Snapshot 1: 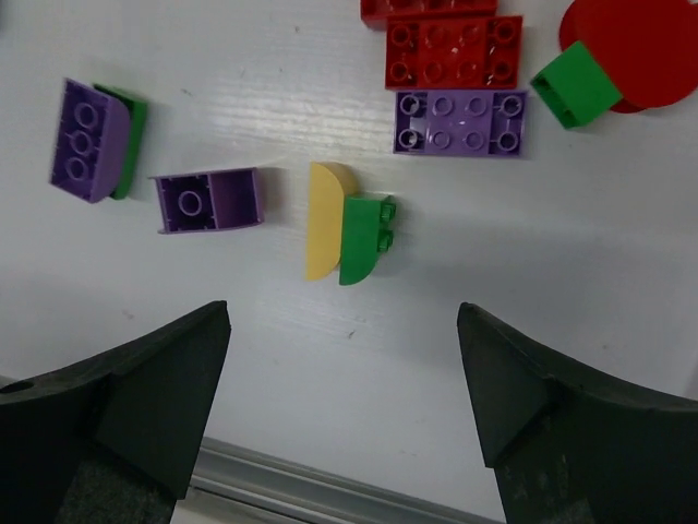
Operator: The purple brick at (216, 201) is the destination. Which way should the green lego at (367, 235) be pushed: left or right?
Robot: left
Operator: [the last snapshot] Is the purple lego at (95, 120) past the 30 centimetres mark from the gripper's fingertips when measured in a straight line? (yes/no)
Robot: no
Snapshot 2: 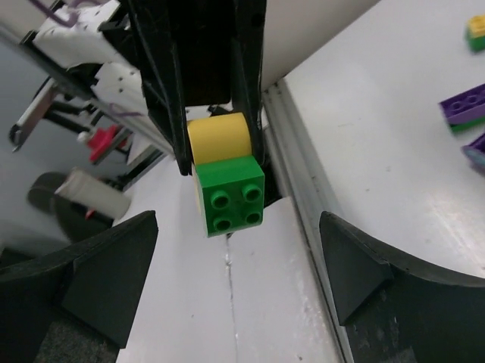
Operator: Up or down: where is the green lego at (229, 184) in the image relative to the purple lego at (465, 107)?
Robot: down
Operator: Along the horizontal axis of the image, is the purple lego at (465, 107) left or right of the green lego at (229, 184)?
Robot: right
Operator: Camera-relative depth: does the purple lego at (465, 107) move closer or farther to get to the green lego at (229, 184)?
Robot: closer
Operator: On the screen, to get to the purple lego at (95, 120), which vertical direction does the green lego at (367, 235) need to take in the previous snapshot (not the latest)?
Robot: up
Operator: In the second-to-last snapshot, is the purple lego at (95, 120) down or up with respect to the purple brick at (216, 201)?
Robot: up
